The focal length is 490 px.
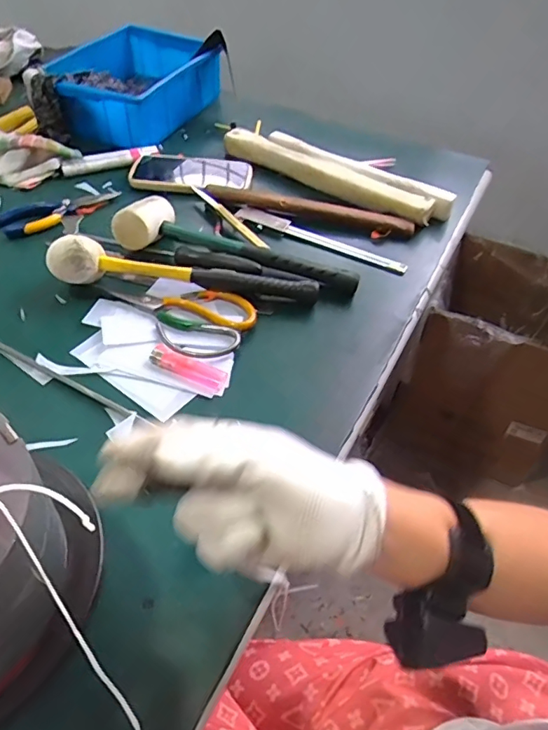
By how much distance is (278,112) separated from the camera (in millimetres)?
958

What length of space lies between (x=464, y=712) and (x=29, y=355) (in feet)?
1.642

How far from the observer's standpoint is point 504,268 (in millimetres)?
1295

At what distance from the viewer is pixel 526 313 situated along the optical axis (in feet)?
4.518

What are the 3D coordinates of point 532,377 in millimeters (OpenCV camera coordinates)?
(556, 26, 1064)

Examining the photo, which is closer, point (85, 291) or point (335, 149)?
point (85, 291)

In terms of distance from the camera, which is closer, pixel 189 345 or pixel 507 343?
pixel 189 345

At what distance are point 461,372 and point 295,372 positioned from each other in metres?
0.713

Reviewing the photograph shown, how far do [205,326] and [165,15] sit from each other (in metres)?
1.395

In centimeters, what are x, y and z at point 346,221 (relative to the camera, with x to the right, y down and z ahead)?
(9.6, -19.0, 65.4)

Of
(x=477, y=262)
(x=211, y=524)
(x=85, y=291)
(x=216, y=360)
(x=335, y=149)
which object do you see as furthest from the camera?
(x=477, y=262)

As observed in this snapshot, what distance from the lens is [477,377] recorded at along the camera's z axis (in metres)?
1.097

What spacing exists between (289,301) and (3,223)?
0.381m

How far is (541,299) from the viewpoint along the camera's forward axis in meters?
1.335

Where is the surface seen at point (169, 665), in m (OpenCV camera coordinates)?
(-0.067, 0.193, 0.317)

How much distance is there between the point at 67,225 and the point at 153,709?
0.529 meters

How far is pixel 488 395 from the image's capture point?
1.121 metres

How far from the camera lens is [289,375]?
1.641 ft

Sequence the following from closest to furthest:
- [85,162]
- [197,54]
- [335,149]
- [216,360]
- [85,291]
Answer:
[216,360] → [85,291] → [85,162] → [197,54] → [335,149]

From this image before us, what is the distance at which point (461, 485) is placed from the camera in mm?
1278

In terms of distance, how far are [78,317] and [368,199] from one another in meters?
0.427

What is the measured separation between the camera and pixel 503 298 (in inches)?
53.61

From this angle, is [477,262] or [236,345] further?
[477,262]
